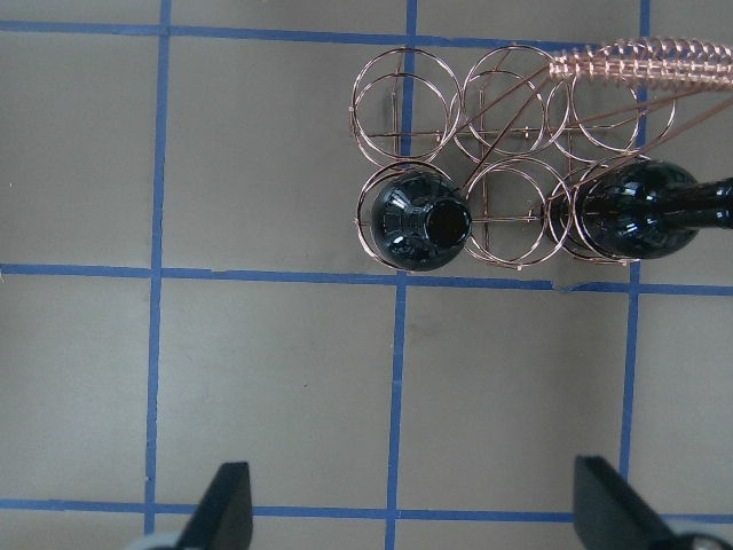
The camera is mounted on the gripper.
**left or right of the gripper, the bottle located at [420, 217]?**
I'm going with right.

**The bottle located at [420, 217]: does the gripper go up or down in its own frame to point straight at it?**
Shift up.

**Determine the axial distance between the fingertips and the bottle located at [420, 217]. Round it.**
Roughly 5 in ahead of the tips.

